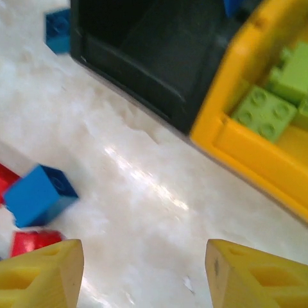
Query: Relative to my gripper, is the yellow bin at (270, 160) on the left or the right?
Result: right
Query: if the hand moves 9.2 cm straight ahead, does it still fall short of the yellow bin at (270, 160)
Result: no
